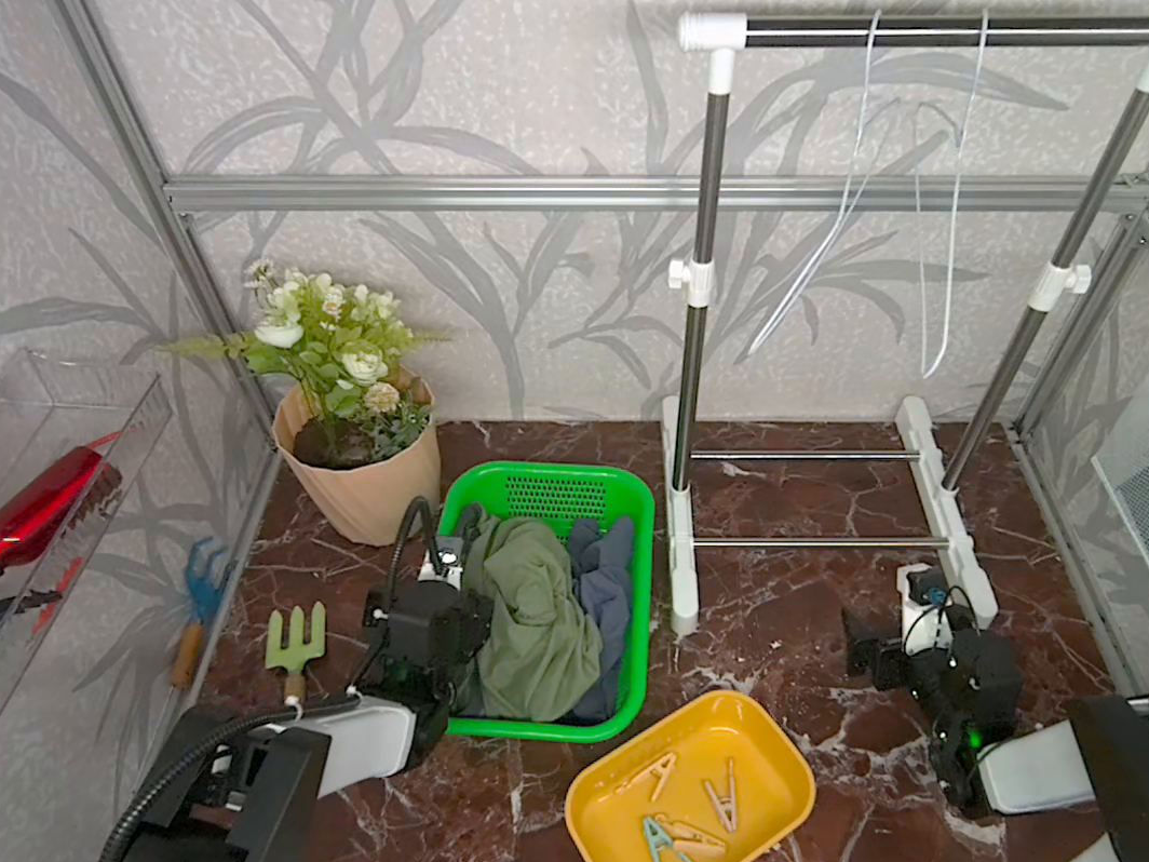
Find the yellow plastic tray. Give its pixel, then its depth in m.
(692, 794), 0.864 m
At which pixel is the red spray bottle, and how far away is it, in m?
(51, 506), 0.678 m
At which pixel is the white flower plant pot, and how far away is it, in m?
(355, 415), 0.995 m
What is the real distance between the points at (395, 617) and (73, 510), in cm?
27.2
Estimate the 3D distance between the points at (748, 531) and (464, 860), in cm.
55.4
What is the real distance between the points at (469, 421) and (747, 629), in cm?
53.6
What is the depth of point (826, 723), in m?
0.93
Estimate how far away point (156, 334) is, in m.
0.99
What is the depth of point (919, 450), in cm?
115.1
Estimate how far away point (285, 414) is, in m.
1.02
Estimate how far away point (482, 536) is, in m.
0.99
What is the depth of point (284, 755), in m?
0.48
